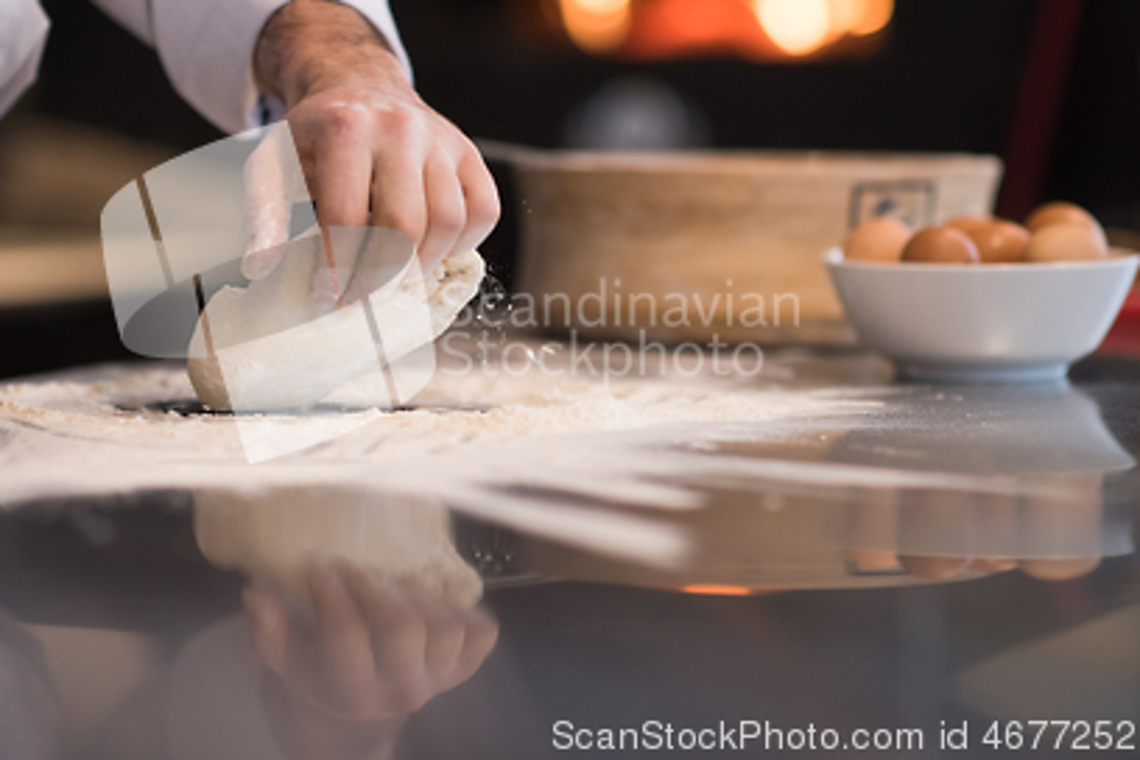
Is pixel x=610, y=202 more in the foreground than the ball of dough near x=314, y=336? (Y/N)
N
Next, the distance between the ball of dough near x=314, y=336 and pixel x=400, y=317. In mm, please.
I get 49 mm.
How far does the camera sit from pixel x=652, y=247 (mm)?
About 1428 mm.
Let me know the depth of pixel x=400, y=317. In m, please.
It's about 1.032 m away.
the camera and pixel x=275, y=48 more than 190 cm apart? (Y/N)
N
